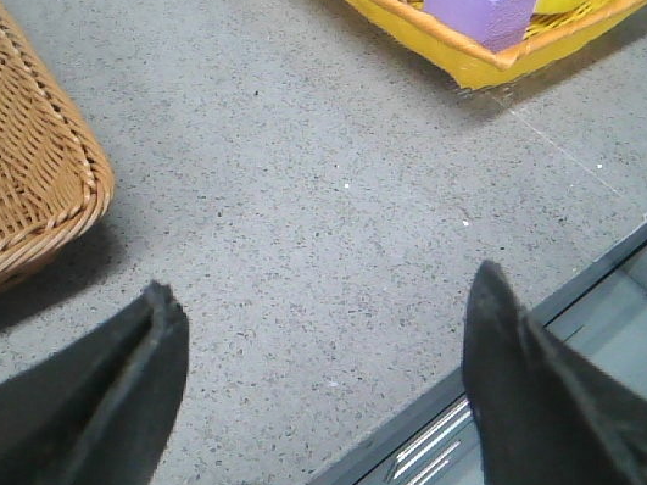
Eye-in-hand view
Measured from the camera, the surface at (235,468) sits behind the surface at (623,392) by 21 cm.
The depth of the surface at (630,167) is 42 cm.
Relative to the camera, the surface at (247,276) sits at a depth of 35 cm.
The vector from the surface at (235,468) to the surface at (524,191) has a length of 25 cm.
Of the surface at (524,191) and the surface at (171,11), the one with the larger depth is the surface at (171,11).
